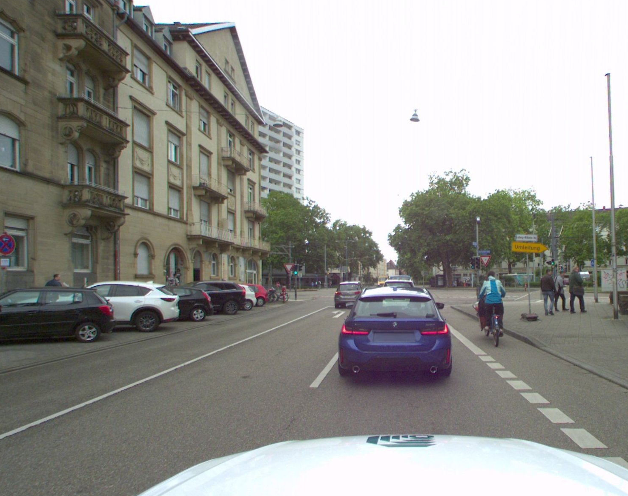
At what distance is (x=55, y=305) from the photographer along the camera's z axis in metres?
12.4

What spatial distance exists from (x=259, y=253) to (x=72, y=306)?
30.6 metres

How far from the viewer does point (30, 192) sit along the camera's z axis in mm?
18968

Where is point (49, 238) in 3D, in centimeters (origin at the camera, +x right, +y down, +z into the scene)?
(-1054, -27, 1967)

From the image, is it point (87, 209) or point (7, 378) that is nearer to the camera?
point (7, 378)

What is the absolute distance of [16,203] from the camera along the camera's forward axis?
721 inches

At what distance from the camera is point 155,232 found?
27140 mm

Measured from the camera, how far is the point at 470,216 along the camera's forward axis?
208ft

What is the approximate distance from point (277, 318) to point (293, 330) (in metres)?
5.64

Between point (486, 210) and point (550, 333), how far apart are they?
2343 inches

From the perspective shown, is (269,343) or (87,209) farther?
(87,209)

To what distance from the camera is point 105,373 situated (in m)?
8.27

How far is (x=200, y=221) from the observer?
33.0m

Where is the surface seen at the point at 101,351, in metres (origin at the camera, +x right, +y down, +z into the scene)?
(-5.25, 2.66, 11.71)

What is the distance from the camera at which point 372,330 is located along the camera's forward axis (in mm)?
5796

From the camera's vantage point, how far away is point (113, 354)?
10729 millimetres

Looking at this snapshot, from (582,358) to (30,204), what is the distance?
2011 centimetres

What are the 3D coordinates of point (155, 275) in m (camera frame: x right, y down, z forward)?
(-9.00, 1.75, 26.93)

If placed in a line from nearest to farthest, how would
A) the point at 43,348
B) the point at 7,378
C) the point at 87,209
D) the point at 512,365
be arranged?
the point at 512,365, the point at 7,378, the point at 43,348, the point at 87,209

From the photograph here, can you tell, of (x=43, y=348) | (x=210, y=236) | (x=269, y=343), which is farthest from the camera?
(x=210, y=236)

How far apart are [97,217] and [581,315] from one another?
22015 millimetres

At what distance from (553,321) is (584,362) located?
6.18 metres

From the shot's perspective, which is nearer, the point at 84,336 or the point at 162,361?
the point at 162,361
